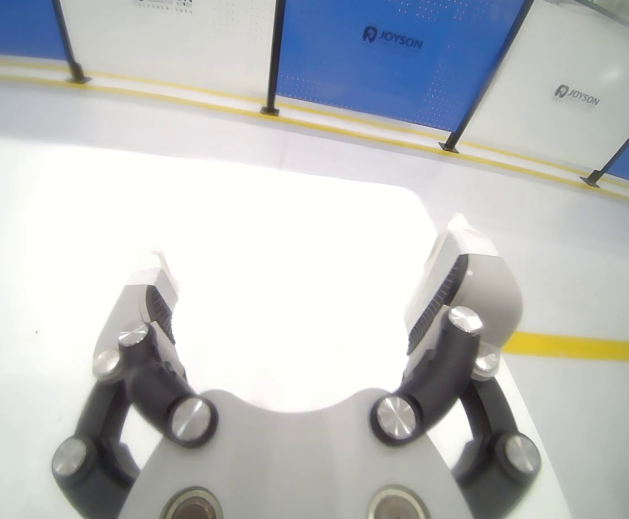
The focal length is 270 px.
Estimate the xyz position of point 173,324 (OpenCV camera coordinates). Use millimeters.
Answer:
(-114, 52, 220)

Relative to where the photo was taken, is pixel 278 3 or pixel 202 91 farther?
pixel 202 91

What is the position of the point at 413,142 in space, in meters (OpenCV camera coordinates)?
(0.809, -0.952, 2.142)

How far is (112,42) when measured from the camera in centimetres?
159.4

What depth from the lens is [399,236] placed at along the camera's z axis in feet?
1.14

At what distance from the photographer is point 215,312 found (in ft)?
0.76

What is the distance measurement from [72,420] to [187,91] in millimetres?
2335

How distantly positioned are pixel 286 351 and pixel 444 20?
2172mm

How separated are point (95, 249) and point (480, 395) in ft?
1.01

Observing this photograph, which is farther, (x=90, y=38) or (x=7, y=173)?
(x=90, y=38)

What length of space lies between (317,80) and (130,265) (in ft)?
6.71

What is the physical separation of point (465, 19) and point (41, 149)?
2212 millimetres

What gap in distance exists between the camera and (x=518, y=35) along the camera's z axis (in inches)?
61.99

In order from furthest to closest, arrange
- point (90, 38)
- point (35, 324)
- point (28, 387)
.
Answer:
point (90, 38), point (35, 324), point (28, 387)

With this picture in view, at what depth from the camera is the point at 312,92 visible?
1892mm

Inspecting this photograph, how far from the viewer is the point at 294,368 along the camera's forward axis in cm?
21.7

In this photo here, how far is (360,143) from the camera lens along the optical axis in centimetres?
200.1

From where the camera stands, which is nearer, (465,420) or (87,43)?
(465,420)

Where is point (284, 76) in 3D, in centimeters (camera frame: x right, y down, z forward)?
(-21.1, -129.9, 178.7)

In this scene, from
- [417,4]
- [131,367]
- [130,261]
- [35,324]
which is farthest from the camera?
[417,4]

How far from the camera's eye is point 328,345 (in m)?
0.23

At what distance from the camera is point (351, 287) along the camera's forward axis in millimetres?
279

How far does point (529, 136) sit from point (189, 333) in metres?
2.89
